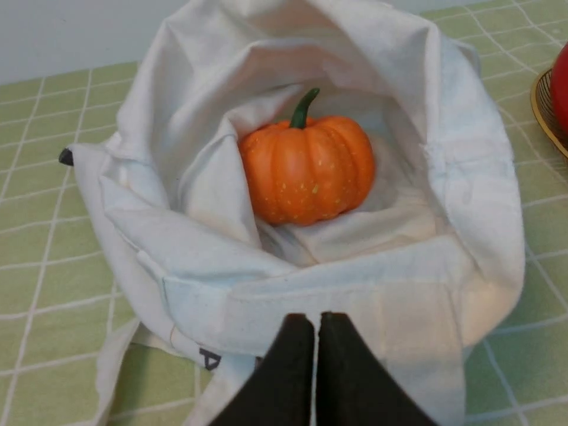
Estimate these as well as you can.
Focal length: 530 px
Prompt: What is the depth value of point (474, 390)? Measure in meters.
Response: ~0.244 meters

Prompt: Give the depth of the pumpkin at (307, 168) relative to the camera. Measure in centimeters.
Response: ~28.3 centimeters

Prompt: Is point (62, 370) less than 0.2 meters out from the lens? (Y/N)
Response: N

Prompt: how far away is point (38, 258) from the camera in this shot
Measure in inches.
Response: ~13.7 inches

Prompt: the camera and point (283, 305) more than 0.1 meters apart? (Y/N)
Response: Y

